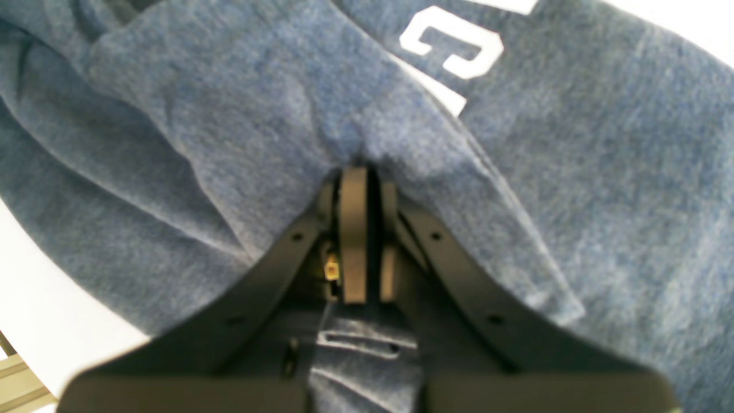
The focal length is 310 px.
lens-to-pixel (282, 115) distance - 113 mm
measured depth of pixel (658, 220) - 111 mm
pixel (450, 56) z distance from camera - 124 mm
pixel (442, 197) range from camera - 109 mm
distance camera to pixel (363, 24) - 122 mm
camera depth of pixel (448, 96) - 121 mm
